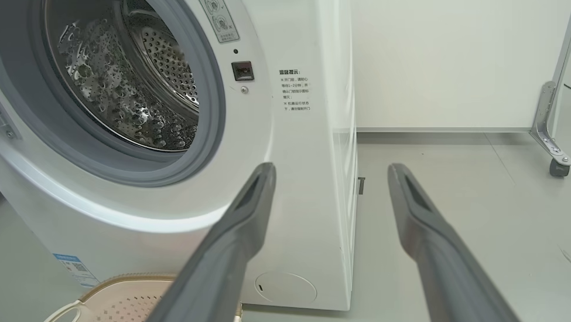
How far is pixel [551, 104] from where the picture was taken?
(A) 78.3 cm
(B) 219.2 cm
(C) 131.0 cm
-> (A) 78.3 cm
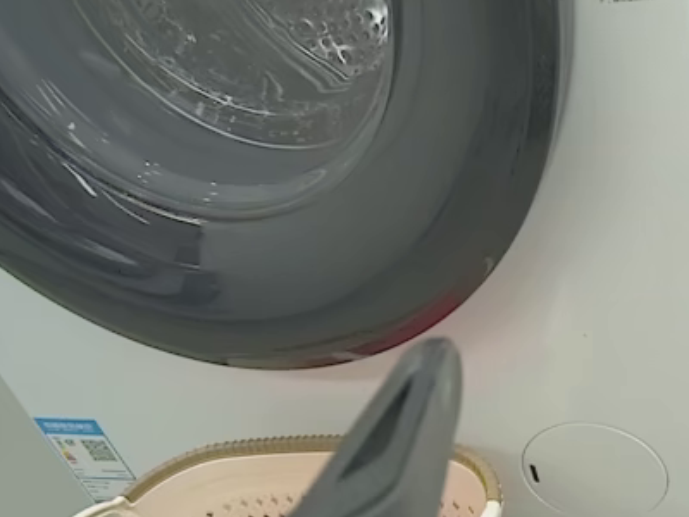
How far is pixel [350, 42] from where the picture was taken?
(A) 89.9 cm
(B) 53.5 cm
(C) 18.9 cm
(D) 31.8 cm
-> (B) 53.5 cm
